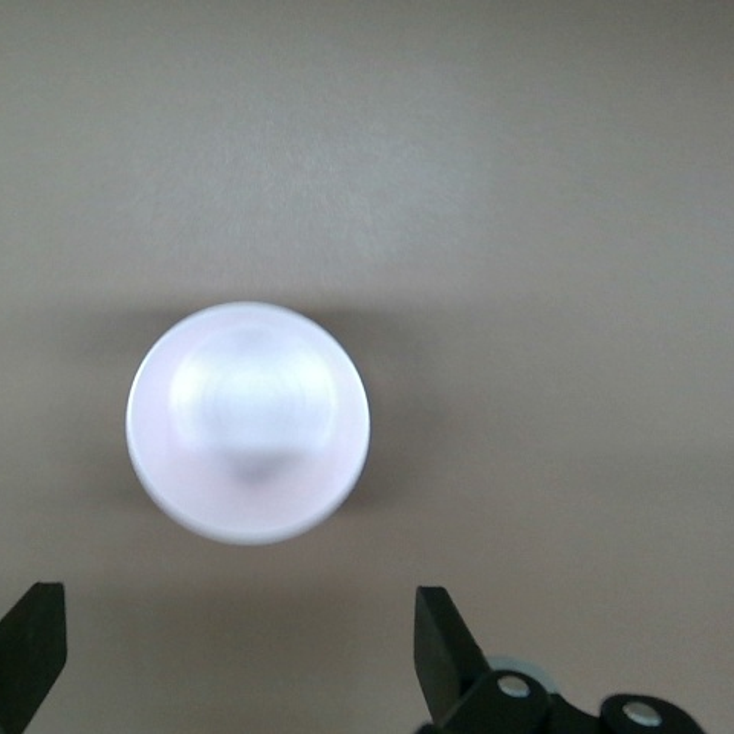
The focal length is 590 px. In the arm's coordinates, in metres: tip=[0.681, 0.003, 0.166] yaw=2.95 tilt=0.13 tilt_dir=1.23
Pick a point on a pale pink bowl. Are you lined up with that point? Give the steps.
Pale pink bowl: at (246, 421)
Spot straight below the gripper: (267, 418)
Offset right in the image ≈ -0.011 m
Offset up in the image ≈ -0.001 m
Image right, in the arm's axes = (cos(yaw), sin(yaw)) = (cos(2.95), sin(2.95)) = (-0.982, 0.190)
Image up, in the arm's axes = (-sin(yaw), cos(yaw)) = (-0.190, -0.982)
Move = offset right × image right + offset up × image up = -0.011 × (-0.982, 0.190) + (-0.001) × (-0.190, -0.982) = (0.011, -0.001) m
Goal = tip + move = (0.681, 0.003) + (0.011, -0.001) = (0.692, 0.002) m
Length of the move = √(0.011² + (-0.001)²) = 0.011 m
Lined up (within 0.02 m)? 0.011 < 0.02, so yes
